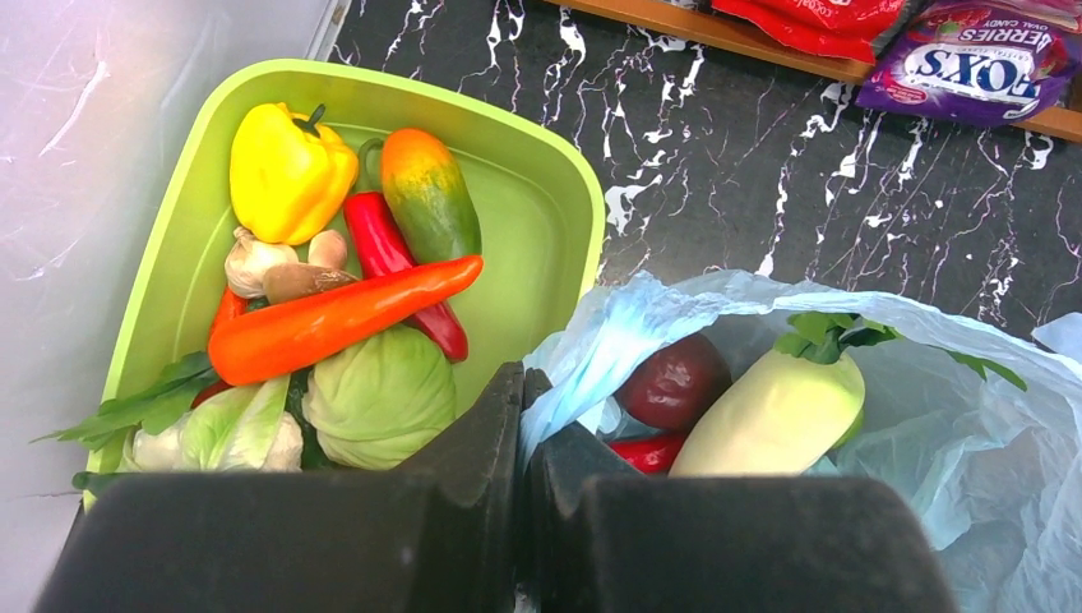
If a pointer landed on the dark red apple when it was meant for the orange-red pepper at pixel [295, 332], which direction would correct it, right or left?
left
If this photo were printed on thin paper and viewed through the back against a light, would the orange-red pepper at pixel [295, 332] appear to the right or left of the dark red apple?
right
